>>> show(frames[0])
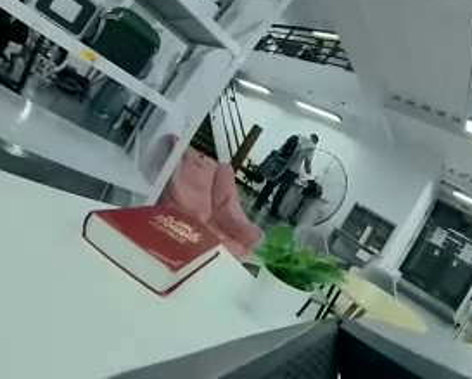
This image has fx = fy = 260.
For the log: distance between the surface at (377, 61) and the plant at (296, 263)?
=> 10.5 ft
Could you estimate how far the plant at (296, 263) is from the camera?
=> 1.4 ft
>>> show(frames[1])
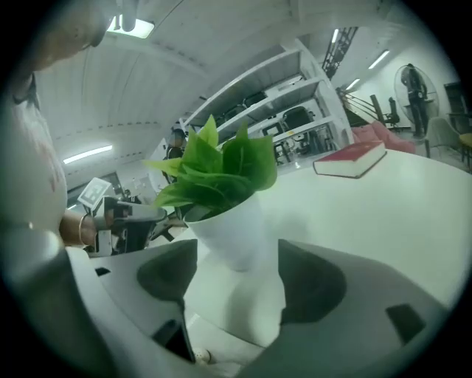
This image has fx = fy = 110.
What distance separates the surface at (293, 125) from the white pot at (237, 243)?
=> 4.4 ft
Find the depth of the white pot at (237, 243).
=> 0.4 ft
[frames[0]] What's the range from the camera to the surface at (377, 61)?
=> 8.7 ft
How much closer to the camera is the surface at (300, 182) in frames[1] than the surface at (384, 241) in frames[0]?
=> 10.7 ft
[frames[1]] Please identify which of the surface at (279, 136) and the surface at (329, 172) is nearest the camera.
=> The surface at (329, 172)
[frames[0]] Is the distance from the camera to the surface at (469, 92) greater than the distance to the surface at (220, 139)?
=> No
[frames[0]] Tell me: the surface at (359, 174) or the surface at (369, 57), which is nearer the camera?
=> The surface at (369, 57)
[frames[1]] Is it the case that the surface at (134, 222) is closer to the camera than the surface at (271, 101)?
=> Yes
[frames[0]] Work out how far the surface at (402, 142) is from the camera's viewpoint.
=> 12.5 ft
